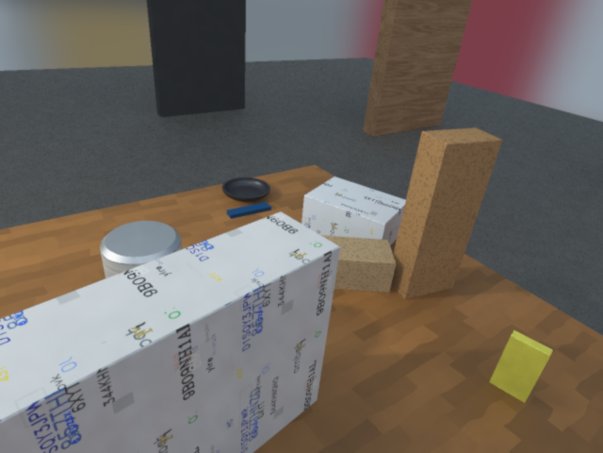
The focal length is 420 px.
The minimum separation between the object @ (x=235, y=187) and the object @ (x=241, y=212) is 1.0 cm.
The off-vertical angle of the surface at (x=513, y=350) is 0°.
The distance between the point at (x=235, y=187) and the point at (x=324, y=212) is 20.6 cm.
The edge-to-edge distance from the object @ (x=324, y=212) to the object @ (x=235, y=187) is 9.4 cm.
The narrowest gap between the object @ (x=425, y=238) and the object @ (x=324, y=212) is 4.4 cm.
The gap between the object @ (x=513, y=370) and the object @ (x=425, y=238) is 12.7 cm.
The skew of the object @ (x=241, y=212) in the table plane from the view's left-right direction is 32°.
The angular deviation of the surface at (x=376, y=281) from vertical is 0°.
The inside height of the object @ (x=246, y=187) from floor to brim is 1.1 cm.
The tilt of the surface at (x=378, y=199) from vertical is 90°.
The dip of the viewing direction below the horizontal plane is 31°.
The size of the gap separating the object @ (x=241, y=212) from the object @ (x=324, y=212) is 6.9 cm.
